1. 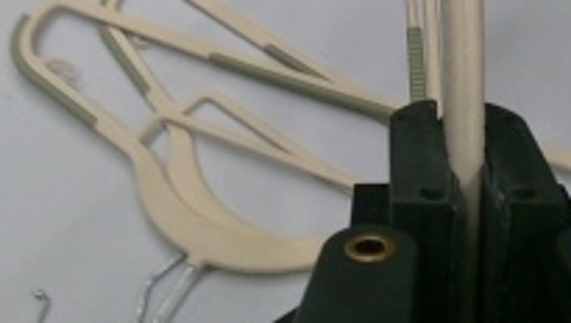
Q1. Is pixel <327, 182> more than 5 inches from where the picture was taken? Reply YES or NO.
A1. YES

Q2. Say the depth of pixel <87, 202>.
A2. approx. 13 inches

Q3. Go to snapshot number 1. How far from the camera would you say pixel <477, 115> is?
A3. approx. 3 inches

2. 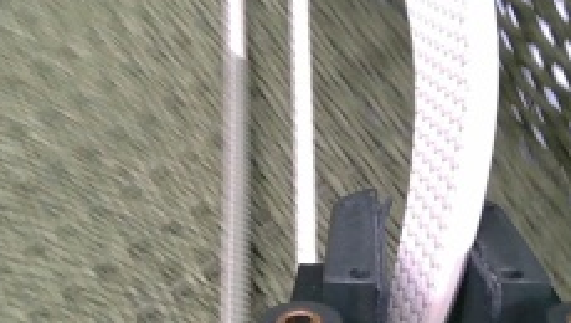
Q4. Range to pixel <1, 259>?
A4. approx. 8 inches

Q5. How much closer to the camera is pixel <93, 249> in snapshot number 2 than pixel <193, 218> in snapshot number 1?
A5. 4 inches

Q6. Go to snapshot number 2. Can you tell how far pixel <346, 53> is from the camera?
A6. approx. 9 inches

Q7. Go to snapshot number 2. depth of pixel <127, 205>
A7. approx. 8 inches

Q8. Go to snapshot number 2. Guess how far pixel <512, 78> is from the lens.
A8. approx. 7 inches

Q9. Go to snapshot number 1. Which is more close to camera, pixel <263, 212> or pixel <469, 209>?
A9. pixel <469, 209>

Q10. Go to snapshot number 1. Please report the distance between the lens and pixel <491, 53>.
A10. approx. 14 inches

